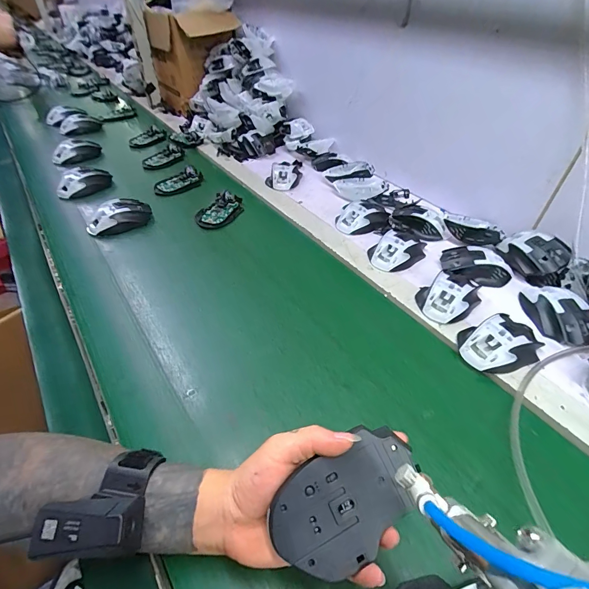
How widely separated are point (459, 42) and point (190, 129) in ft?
2.303

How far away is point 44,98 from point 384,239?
4.669ft

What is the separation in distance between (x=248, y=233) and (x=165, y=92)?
2.830 ft

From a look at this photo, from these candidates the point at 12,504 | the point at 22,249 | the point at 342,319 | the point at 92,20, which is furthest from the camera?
the point at 92,20

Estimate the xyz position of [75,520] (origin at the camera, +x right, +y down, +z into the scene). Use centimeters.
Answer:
(-14.3, 14.8, 22.7)

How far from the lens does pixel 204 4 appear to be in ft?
3.459

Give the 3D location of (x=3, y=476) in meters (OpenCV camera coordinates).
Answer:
(-0.224, 0.140, 0.266)

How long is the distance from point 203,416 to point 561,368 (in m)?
0.460

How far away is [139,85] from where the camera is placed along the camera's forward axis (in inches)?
49.26

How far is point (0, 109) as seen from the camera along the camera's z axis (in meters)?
1.179

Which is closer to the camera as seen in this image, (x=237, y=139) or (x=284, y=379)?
(x=284, y=379)

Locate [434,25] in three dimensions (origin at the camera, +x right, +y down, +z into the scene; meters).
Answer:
(0.277, -0.531, 0.686)

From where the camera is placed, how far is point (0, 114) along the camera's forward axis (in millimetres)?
1184

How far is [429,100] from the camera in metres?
0.855

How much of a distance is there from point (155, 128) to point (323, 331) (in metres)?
0.864

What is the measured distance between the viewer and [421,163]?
0.984 metres

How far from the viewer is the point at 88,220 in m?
0.649

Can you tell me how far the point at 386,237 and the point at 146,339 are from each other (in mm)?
414

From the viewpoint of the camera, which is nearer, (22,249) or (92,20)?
(22,249)

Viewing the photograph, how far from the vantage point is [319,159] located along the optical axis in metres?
0.879

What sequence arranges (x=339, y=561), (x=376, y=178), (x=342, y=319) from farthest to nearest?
(x=376, y=178)
(x=342, y=319)
(x=339, y=561)

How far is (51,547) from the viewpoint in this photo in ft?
0.740

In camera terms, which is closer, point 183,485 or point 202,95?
point 183,485
